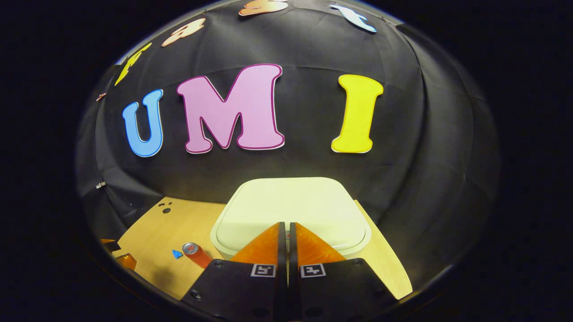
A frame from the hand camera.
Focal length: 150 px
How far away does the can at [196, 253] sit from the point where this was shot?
The depth is 7.0 in.
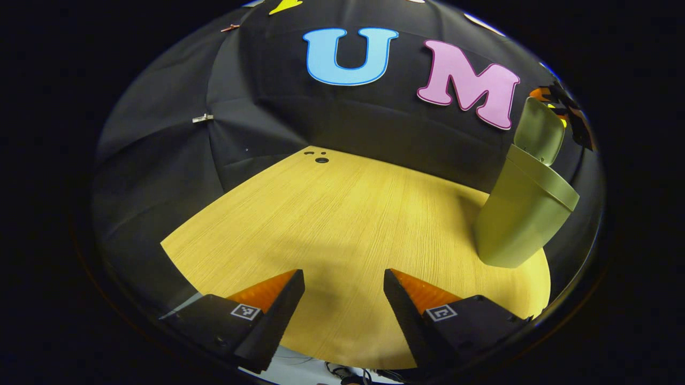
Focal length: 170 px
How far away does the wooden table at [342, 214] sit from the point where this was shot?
The depth is 15.9 in.
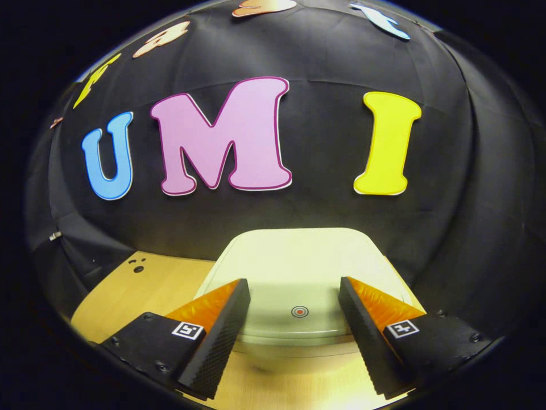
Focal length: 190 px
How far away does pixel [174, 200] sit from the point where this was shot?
The depth is 19.4 in.
